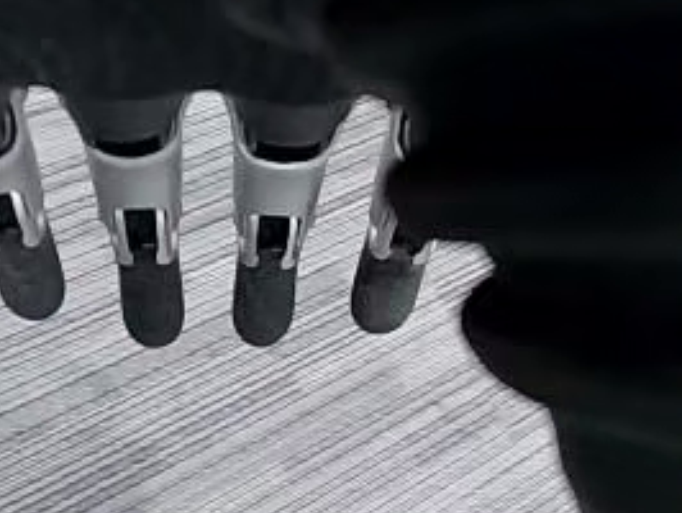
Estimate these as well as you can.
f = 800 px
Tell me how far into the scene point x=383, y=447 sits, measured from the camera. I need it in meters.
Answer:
0.662m
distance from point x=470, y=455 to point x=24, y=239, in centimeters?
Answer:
59.6cm
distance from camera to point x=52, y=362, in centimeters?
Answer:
57.4cm
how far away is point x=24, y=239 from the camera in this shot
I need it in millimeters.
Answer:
149mm
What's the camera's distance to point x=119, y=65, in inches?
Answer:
3.4in
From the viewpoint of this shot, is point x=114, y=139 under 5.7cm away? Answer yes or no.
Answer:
no
